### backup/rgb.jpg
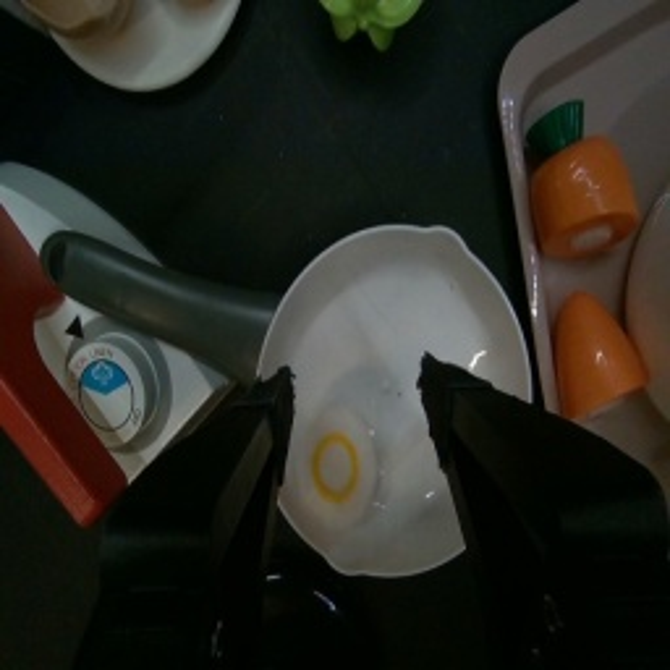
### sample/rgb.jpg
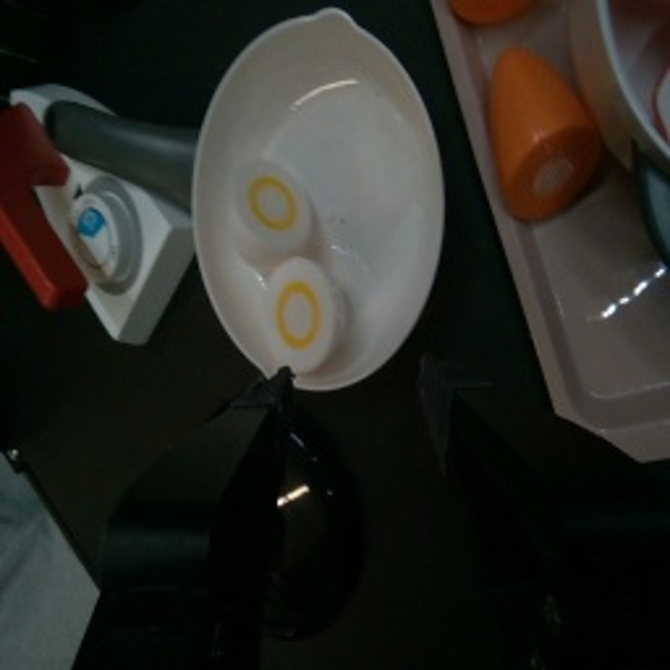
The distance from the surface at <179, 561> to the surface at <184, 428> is 260 millimetres.
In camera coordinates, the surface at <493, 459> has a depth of 93 millimetres.
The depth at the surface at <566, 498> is 71 millimetres.
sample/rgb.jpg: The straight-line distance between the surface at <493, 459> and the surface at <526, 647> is 29 millimetres.
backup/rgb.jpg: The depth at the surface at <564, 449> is 82 millimetres.
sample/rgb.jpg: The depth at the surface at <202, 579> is 69 millimetres.
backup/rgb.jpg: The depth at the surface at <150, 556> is 70 millimetres.
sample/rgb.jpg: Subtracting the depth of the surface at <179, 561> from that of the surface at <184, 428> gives 243 millimetres.
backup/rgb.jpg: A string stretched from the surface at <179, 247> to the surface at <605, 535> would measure 222 millimetres.
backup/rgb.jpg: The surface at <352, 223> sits 228 millimetres from the camera.
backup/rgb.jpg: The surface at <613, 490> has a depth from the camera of 72 millimetres.
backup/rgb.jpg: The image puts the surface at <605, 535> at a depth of 70 millimetres.
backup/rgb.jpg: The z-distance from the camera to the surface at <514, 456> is 84 millimetres.
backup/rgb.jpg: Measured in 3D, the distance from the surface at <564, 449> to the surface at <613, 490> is 11 millimetres.
